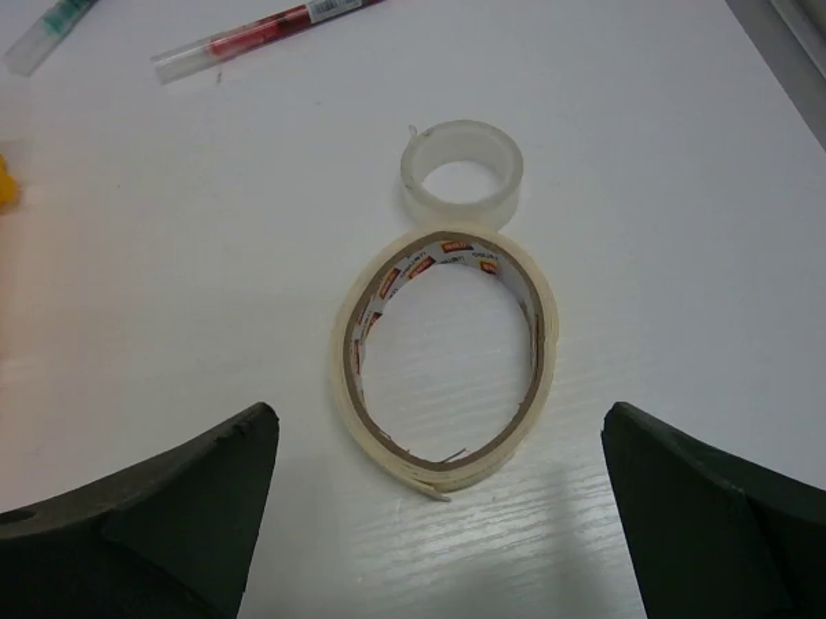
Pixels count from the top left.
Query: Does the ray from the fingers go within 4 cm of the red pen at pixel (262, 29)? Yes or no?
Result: No.
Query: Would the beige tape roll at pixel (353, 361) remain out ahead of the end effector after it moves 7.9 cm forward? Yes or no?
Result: No.
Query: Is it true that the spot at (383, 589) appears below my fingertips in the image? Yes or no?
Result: Yes.
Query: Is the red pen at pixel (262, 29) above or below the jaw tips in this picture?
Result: Above.
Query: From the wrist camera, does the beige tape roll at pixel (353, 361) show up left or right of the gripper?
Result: left
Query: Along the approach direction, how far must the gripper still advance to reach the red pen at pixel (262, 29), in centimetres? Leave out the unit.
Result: 22.6
